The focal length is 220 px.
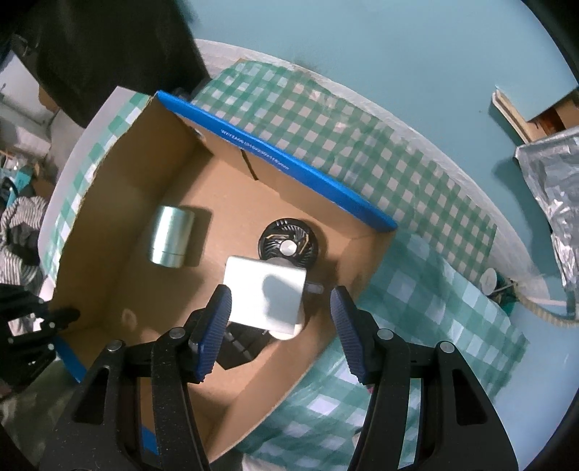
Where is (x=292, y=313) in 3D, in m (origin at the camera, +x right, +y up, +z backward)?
(0.009, -0.055, -0.150)

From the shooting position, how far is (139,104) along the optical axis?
0.272 metres

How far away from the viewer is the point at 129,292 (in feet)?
0.790

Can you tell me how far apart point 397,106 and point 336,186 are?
0.589 m

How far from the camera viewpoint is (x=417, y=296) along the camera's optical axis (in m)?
0.228

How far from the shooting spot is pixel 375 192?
1.884ft

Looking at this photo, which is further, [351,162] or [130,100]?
[351,162]

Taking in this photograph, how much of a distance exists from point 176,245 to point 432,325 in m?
0.323

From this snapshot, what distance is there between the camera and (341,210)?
160mm

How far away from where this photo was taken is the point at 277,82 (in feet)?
2.037

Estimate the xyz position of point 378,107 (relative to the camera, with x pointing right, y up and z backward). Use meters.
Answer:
(0.300, 0.385, -0.554)

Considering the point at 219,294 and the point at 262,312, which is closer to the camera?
the point at 219,294

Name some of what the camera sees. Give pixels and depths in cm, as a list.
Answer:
- round black fan (288, 245): 21.1 cm
- big white charger (266, 299): 15.2 cm

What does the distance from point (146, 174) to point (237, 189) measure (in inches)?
4.19

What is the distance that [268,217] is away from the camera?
9.60 inches

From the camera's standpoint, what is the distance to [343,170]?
1.893 feet

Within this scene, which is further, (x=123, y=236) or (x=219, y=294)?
(x=123, y=236)

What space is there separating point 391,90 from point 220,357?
0.687 meters
